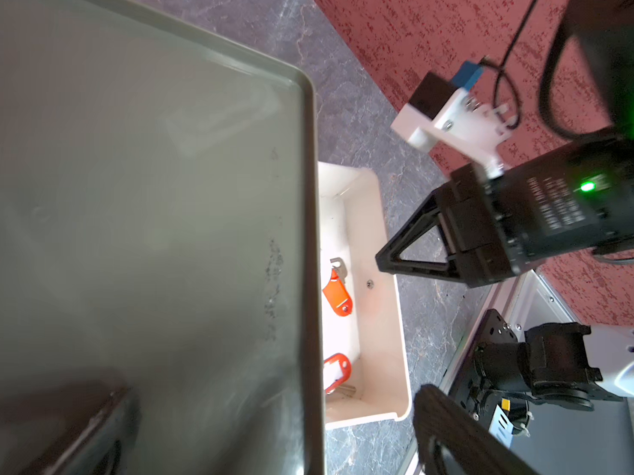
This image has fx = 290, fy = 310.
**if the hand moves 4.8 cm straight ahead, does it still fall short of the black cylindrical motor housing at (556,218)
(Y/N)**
Y

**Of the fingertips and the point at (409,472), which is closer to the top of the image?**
The fingertips are nearer the top of the image than the point at (409,472).

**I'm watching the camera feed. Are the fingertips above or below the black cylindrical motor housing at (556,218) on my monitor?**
The fingertips appear below the black cylindrical motor housing at (556,218) in the frame.

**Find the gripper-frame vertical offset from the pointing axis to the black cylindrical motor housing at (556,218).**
It's 2.6 cm up.

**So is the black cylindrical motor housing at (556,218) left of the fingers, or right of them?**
From what I can see, right.

